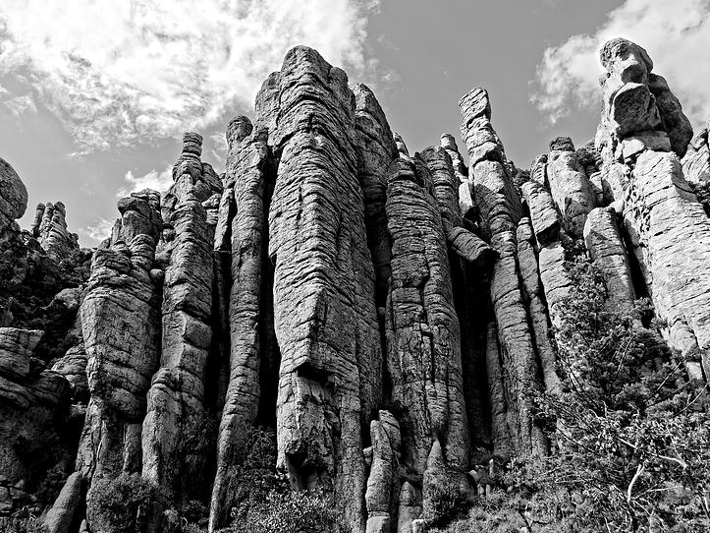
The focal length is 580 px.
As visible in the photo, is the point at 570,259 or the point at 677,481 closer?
the point at 677,481

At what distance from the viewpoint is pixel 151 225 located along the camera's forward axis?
44540 mm

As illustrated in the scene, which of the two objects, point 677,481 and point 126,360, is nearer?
point 677,481

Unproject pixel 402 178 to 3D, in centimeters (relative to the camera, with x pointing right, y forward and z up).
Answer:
(365, 4580, 687)

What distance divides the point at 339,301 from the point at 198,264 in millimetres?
11206

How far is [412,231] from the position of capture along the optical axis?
42.2 metres

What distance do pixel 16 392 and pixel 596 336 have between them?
34291mm

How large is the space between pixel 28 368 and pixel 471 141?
46.0 meters

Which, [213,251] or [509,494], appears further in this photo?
[213,251]

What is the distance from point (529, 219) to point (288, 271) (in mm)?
21095

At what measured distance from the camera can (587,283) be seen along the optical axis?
37423 mm

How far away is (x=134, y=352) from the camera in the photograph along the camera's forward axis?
35.5m

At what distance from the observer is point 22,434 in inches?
1304

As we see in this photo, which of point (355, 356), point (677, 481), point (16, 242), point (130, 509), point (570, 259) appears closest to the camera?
point (677, 481)

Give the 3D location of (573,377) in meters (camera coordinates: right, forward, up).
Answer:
(12.13, 33.03, -6.17)

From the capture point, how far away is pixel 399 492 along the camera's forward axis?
98.1 ft

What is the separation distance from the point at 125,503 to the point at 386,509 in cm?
1337

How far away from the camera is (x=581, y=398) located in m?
31.6

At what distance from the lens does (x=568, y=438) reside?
81.4ft

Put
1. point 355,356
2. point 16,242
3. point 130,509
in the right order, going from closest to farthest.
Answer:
point 130,509, point 355,356, point 16,242

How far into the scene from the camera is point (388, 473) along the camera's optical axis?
29994 millimetres

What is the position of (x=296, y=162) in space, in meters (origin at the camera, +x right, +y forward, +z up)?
(-4.19, 41.00, 7.33)

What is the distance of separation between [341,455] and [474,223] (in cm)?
2860
